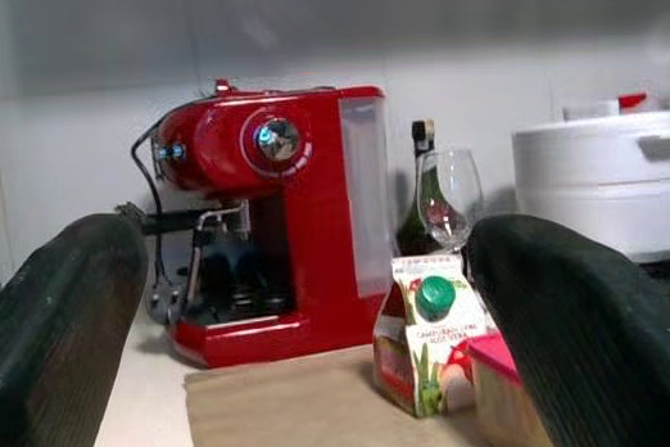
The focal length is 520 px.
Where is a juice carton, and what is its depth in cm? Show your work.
Position in the image: (430, 314)
Endpoints: (430, 256), (430, 415)
Size in pixels = 415 − 256 = 159 px
Physical size ≈ 12.0 cm
Depth = focal length × physical size ÷ size in pixels = 520 × 12.0 ÷ 159 = 39.2 cm
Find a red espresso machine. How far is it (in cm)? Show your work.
Position in the image: (290, 281)
Endpoints: (265, 92), (279, 357)
Size in pixels = √((279 − 265)² + (357 − 92)²) = 265 px
Physical size ≈ 27.1 cm
Depth = focal length × physical size ÷ size in pixels = 520 × 27.1 ÷ 265 = 53.2 cm
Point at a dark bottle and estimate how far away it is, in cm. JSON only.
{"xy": [413, 238], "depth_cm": 69.9}
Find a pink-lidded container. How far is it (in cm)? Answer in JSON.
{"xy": [510, 424], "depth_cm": 31.6}
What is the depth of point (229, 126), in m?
0.53
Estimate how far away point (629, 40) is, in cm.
89.7
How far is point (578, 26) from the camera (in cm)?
87.8
